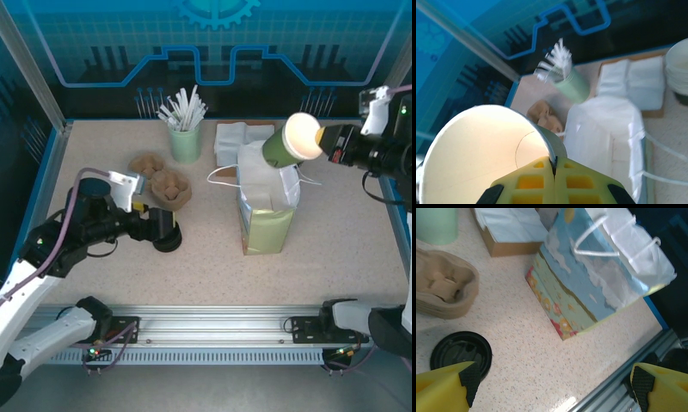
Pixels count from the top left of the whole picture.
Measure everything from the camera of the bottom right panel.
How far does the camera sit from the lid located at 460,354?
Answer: About 0.280 m.
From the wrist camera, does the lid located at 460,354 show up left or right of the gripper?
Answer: That's left.
